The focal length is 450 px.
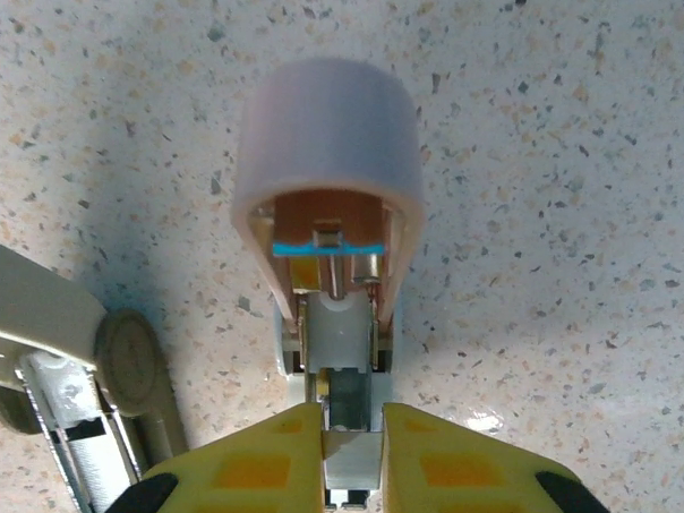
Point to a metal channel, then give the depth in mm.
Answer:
(74,428), 103 mm

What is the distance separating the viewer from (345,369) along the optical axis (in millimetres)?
99

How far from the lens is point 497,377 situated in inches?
4.71

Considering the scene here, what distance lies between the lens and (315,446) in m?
0.071

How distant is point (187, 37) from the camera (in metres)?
0.109

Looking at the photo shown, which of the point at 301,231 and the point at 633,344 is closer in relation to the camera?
the point at 301,231

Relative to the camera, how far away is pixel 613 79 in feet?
0.359

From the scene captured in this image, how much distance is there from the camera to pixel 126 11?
0.357 ft

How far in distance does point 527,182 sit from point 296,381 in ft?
0.250

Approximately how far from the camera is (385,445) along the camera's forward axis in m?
0.077

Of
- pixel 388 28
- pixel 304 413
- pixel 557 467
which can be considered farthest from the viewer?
pixel 388 28

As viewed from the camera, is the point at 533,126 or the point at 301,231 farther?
the point at 533,126

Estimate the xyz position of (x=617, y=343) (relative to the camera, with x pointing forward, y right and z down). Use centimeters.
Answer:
(11.8, 7.5, 2.4)

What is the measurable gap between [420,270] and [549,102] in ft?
0.174

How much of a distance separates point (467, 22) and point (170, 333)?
0.361 feet

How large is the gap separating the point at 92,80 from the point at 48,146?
2.0 centimetres

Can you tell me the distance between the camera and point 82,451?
104 mm

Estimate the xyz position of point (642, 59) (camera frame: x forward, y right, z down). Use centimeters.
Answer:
(10.9, 7.5, -4.9)
